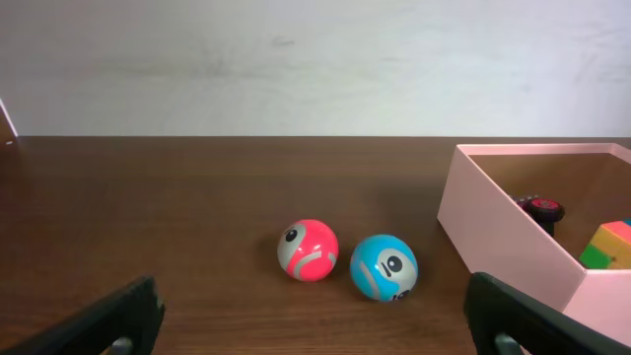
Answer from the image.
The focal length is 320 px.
Operator: Once the picture is given a quarter turn to the right, is the blue ball positioned lower or higher than the coloured cube at pixel x=605, y=254?
Robot: higher
Operator: If the coloured cube at pixel x=605, y=254 is towed to the left on screen, is it being pulled toward the blue ball?
Robot: yes
